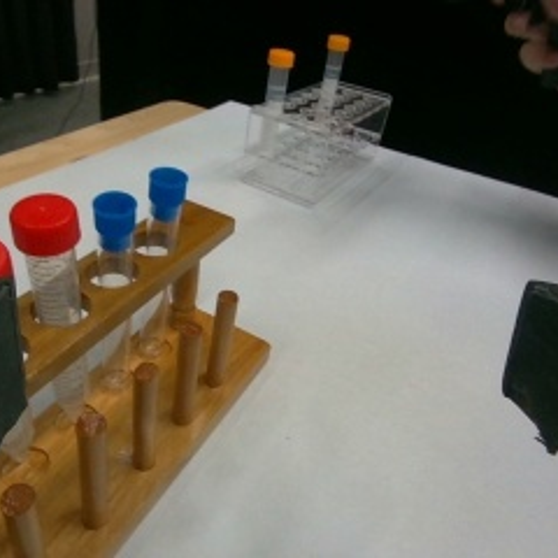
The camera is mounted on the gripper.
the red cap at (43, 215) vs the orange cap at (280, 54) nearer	the red cap
